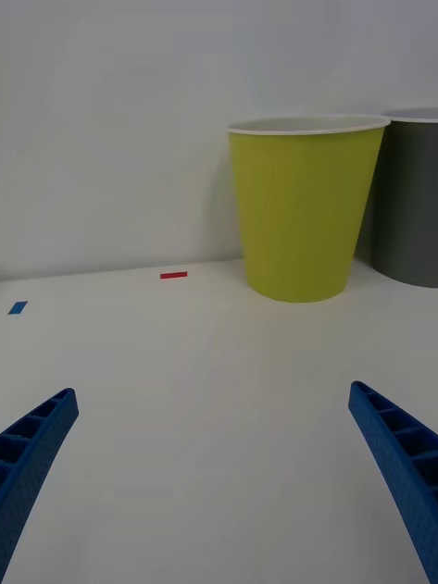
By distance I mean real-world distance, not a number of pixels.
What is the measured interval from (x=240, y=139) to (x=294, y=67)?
0.187 meters

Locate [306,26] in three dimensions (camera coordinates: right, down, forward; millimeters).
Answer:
(122, -368, 500)

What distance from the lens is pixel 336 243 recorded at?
485 millimetres

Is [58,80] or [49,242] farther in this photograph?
[49,242]

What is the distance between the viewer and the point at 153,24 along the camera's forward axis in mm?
483

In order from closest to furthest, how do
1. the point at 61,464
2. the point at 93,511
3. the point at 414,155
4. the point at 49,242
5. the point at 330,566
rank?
the point at 330,566
the point at 93,511
the point at 61,464
the point at 414,155
the point at 49,242

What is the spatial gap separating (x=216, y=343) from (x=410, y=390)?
8.55 inches

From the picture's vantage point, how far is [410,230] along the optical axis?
0.520 metres

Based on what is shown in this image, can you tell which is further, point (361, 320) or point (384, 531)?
point (361, 320)

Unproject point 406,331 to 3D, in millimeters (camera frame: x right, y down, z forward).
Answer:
(234, 49, 452)

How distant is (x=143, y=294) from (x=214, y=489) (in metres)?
0.349

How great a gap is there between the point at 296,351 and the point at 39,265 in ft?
1.563

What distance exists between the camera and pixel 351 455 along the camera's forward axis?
0.301 m

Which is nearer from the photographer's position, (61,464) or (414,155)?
(61,464)

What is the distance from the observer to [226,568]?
236 mm

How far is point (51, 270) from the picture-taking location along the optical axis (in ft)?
2.127

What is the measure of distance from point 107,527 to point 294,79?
0.586m

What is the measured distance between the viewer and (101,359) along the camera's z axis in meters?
0.437

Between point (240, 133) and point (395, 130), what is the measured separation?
0.211 meters

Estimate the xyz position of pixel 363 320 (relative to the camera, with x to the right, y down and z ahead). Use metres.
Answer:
(0.190, 0.038, 0.478)

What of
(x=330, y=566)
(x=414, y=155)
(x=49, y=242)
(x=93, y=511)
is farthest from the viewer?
(x=49, y=242)

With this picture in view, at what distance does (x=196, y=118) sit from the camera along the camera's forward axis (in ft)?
1.790

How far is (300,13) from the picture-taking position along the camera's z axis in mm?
493
